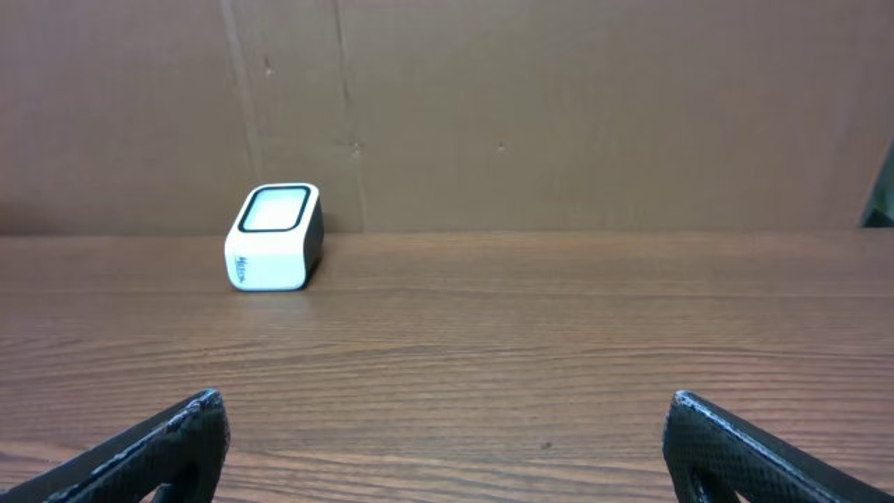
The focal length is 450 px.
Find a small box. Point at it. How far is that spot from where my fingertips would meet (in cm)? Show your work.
Where the fingertips would meet: at (442, 415), depth: about 9.5 cm
Small box: at (274, 238), depth: about 49.8 cm
Ahead = object depth - fingertip depth = 49.8 - 9.5 = 40.3 cm
Right of the fingertips: about -18.5 cm
Down from the fingertips: about -4.7 cm
Distance = sqrt(ahead^2 + right^2 + down^2) = sqrt(40.3^2 + (-18.5)^2 + (-4.7)^2) = 44.6 cm
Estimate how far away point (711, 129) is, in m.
0.570
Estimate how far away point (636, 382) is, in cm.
36.0
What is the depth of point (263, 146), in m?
0.623
